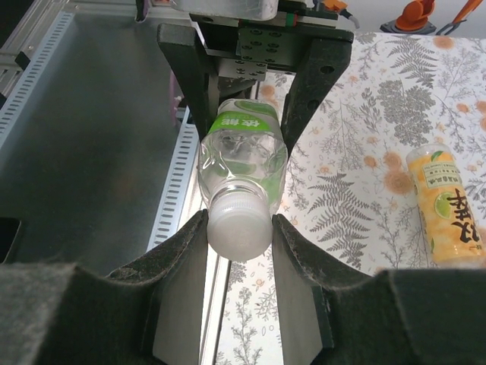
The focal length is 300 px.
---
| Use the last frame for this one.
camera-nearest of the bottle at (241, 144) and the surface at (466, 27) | bottle at (241, 144) |
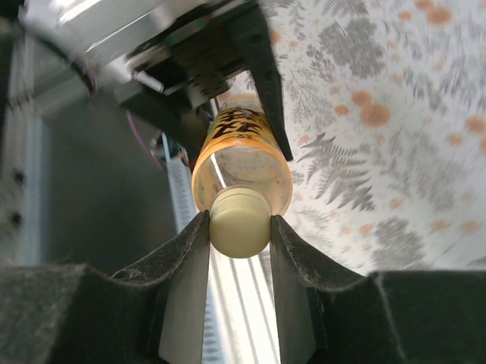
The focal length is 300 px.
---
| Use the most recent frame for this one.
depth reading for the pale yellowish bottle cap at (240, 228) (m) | 0.135 |
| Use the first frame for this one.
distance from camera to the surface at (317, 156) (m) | 0.523 |
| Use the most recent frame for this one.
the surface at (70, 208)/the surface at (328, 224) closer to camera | surface at (328, 224) |
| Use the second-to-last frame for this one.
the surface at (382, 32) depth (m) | 0.653 |
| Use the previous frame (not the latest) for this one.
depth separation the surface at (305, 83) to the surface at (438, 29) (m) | 0.519 |
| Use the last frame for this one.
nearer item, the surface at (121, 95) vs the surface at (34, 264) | surface at (121, 95) |
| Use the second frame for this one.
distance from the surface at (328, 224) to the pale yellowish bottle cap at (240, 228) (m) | 0.355 |
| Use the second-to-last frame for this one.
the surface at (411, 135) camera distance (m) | 0.533 |
